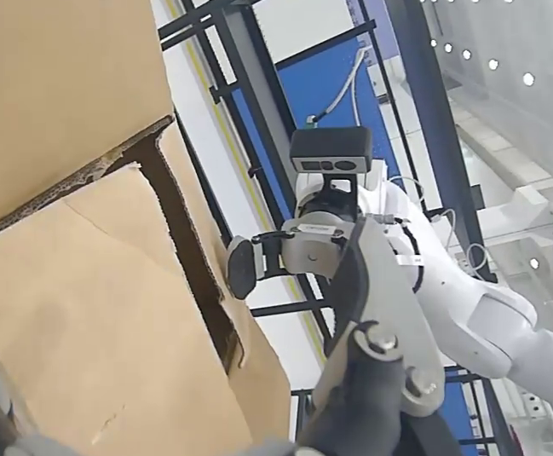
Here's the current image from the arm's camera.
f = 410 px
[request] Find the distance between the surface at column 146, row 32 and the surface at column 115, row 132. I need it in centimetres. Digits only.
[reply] 12.6
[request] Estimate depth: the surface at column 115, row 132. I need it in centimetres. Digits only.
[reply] 27.4
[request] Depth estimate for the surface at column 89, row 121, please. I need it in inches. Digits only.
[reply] 9.4
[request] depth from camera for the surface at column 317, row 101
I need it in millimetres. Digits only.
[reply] 3083
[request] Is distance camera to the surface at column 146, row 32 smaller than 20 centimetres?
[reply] No
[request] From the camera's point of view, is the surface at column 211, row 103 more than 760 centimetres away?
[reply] No
